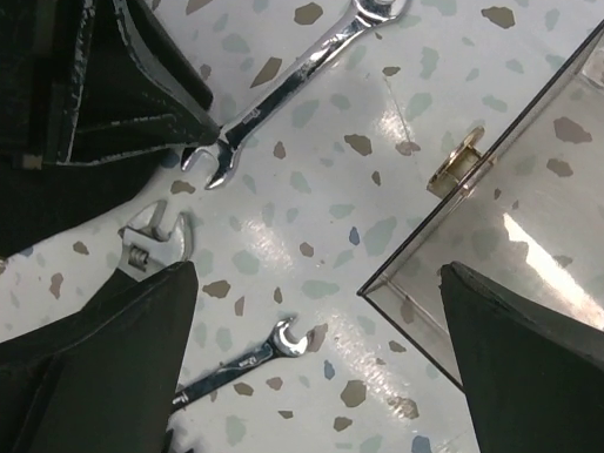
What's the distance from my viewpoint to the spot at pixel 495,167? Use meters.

0.257 m

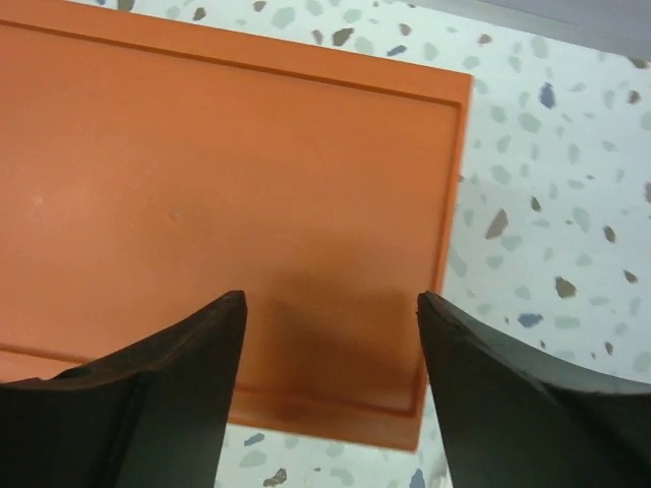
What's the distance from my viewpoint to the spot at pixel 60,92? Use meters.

0.168 m

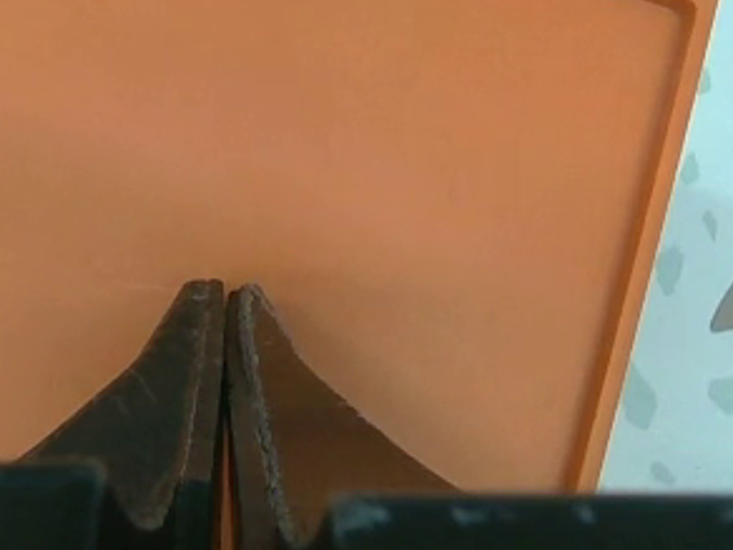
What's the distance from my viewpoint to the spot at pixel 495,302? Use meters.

0.158 m

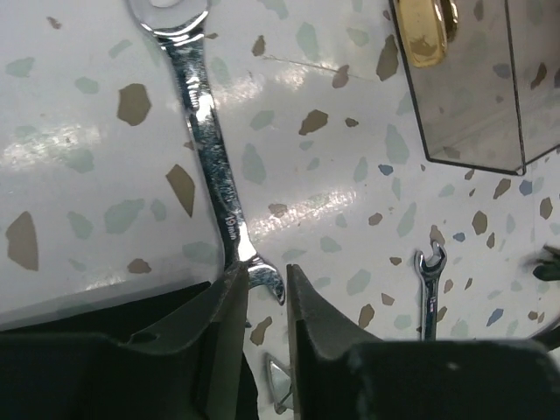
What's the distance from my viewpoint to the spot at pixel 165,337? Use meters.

0.071 m

